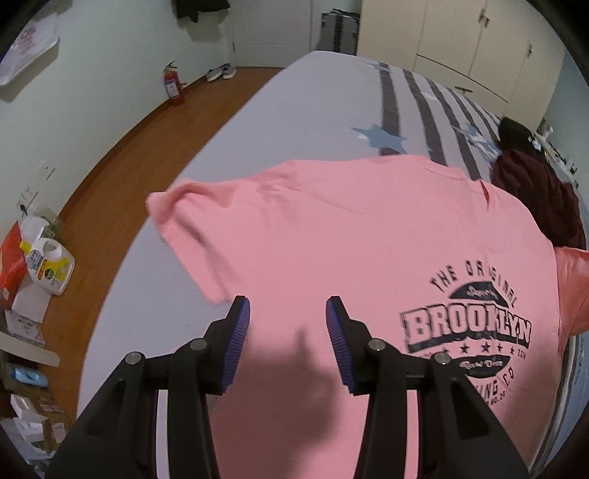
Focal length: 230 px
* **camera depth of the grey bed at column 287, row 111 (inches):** 15.4
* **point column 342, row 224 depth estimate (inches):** 9.9
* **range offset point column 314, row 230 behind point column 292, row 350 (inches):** 2.5
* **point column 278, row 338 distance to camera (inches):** 7.5
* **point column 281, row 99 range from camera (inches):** 16.6
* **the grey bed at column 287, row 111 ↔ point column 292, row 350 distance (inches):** 16.1
